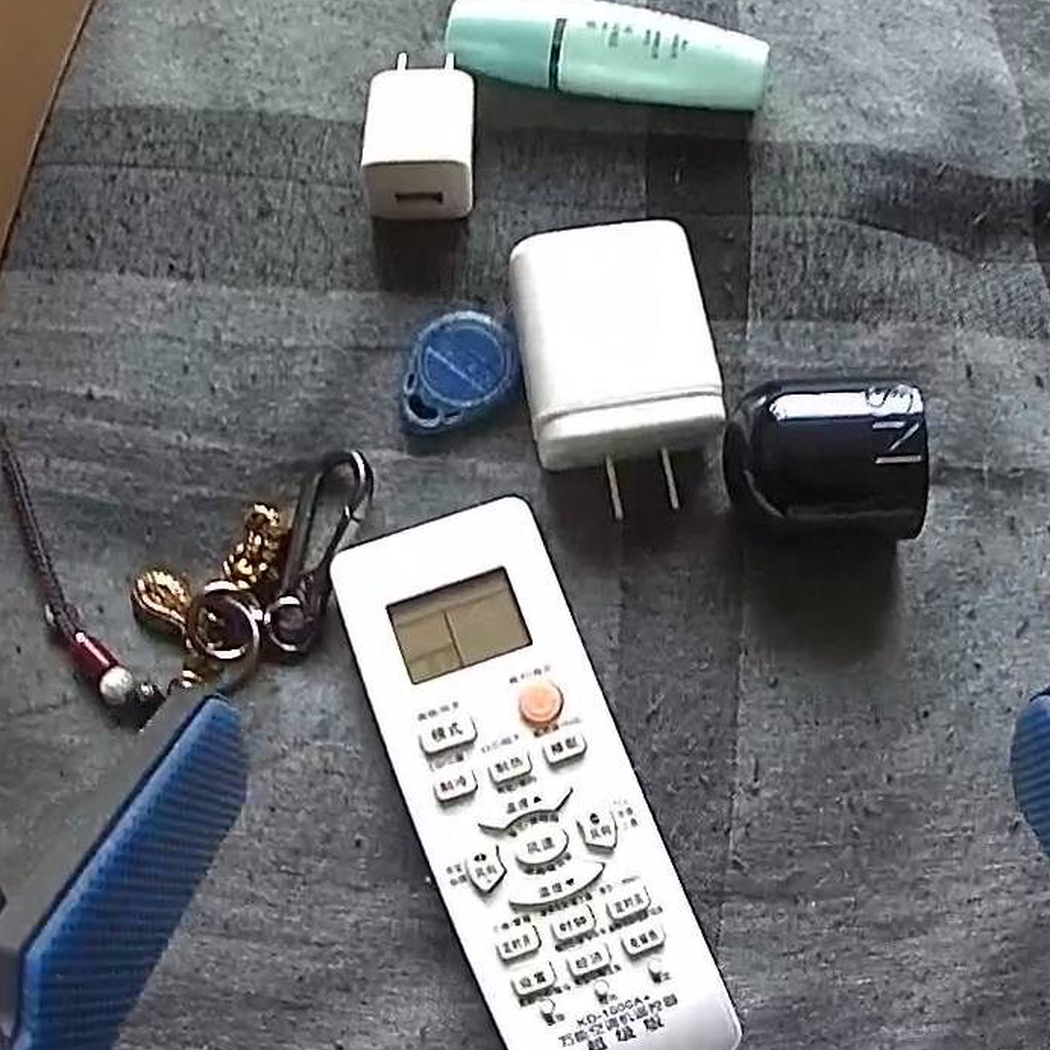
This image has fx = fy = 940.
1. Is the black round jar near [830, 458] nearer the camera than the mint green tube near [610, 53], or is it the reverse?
The black round jar
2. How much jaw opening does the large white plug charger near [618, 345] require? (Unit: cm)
Approx. 4.3 cm
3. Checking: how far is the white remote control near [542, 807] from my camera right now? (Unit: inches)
Approx. 7.2 in
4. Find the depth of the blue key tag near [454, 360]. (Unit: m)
Approx. 0.220 m
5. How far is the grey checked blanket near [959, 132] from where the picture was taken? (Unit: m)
Approx. 0.258 m
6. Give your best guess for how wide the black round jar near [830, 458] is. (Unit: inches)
Approx. 1.3 in
